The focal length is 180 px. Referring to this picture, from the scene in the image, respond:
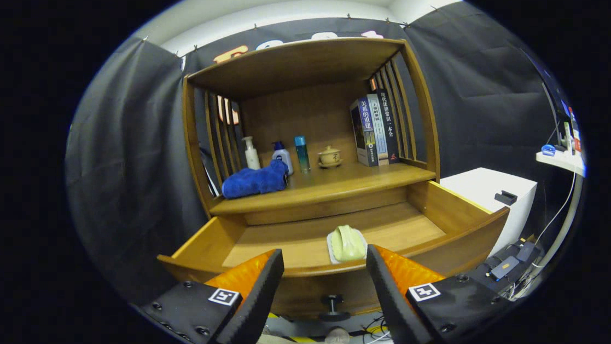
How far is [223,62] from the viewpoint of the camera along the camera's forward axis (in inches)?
12.54

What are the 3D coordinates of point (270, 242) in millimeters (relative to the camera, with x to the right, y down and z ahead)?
(-91, 201, 410)

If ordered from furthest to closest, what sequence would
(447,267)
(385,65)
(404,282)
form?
(385,65) → (447,267) → (404,282)

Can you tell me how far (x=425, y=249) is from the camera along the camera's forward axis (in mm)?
139

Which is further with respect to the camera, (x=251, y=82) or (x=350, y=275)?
(x=251, y=82)

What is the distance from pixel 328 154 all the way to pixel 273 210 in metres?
0.29

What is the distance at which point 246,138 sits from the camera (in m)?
0.63

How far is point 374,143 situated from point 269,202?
370 millimetres

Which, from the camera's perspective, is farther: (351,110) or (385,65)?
(351,110)

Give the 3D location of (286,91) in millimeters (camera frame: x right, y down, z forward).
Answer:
(-83, -373, 659)

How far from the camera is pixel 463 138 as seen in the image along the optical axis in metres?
0.85

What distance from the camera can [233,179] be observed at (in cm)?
43.9

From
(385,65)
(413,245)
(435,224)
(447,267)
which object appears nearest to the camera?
(447,267)

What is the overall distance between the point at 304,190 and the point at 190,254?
0.30 m

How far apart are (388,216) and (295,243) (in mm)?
254

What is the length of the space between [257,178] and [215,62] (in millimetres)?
1214

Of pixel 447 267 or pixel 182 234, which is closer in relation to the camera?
pixel 447 267

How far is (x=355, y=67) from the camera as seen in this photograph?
1.574 feet

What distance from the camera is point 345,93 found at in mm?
651

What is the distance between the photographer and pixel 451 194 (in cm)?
25.3

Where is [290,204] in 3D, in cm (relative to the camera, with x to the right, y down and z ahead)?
(-3.2, 7.6, 36.1)

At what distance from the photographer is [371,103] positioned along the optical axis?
0.49 meters

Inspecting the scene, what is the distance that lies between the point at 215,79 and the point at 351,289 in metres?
0.60
